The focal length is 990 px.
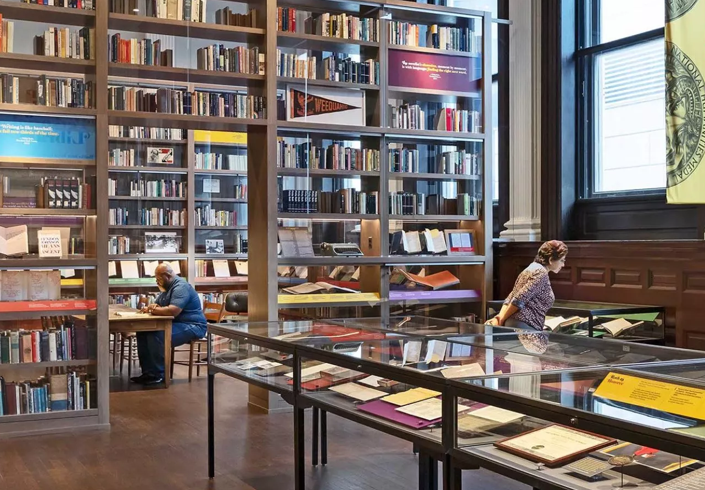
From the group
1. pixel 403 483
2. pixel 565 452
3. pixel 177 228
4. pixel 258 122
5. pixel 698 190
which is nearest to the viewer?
pixel 565 452

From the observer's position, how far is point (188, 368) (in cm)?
1085

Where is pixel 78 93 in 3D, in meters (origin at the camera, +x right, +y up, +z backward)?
(-2.04, 1.14, -7.53)

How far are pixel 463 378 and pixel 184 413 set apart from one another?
5.13 m

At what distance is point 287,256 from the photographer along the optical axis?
8204 millimetres

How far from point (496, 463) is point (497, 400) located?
219mm

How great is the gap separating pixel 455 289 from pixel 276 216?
1.92 metres

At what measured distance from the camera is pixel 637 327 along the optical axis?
7316 millimetres

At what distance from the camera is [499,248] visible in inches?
383

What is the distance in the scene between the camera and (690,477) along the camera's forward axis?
8.32 ft

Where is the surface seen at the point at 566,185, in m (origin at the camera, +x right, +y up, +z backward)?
(1.99, 0.55, -9.05)

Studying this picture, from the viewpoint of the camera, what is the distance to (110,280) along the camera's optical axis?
11710 millimetres

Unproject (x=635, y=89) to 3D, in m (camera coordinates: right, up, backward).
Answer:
(2.47, 1.36, -8.41)

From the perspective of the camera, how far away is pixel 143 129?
12188 mm

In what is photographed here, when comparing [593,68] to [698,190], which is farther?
[593,68]

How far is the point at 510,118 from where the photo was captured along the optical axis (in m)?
9.77

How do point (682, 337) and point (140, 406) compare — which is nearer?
point (682, 337)

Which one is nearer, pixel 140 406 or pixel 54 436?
pixel 54 436

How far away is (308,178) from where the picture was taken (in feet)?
27.7

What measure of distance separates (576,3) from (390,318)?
14.9 feet

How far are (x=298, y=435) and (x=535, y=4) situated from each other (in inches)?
233

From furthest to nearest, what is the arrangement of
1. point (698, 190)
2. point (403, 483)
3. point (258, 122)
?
1. point (258, 122)
2. point (698, 190)
3. point (403, 483)

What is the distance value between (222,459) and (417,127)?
3740mm
